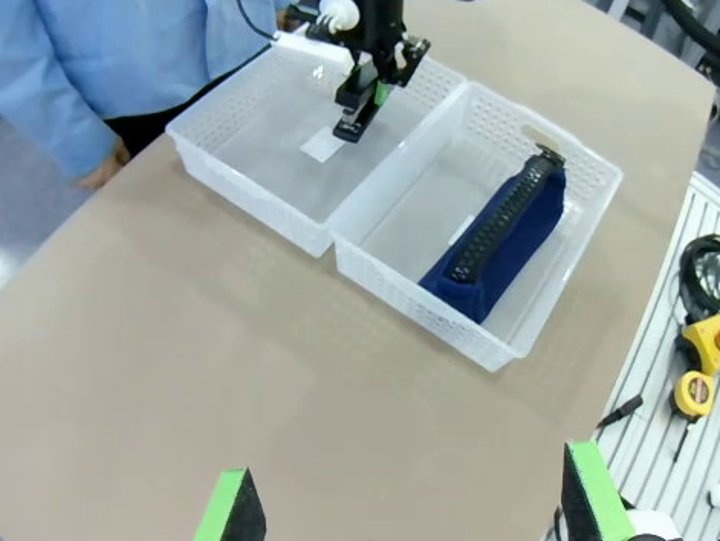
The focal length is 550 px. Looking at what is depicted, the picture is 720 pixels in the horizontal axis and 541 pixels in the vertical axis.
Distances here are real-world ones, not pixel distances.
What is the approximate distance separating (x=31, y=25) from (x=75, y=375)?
14.99 inches

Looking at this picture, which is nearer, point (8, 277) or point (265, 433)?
point (265, 433)

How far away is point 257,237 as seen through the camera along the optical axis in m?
0.585

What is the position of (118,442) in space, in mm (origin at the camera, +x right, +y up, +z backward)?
(-224, -155, -462)

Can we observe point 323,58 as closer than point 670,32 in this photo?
Yes

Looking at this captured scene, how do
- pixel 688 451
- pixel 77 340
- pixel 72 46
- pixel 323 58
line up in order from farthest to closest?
pixel 688 451 > pixel 72 46 > pixel 77 340 > pixel 323 58

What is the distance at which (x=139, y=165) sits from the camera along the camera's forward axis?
24.39 inches

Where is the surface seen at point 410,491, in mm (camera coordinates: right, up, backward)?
(45, -197, -469)

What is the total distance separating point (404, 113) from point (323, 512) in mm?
489

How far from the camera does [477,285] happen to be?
0.523 meters

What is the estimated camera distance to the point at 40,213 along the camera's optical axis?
1.625 meters

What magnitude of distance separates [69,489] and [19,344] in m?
0.164

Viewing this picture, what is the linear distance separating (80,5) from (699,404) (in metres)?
0.912

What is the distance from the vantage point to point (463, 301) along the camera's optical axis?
53.1cm

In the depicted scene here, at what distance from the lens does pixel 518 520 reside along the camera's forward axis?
1.517 feet

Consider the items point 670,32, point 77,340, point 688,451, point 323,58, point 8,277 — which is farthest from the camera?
point 670,32

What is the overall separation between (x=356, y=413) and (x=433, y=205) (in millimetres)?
258

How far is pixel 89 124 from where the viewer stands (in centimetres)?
61.5

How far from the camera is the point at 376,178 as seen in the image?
0.551 metres

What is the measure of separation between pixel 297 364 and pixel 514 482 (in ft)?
0.771

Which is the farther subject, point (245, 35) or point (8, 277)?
point (8, 277)

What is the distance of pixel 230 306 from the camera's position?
542 mm

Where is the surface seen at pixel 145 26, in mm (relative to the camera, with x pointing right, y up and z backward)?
(-249, 288, -575)
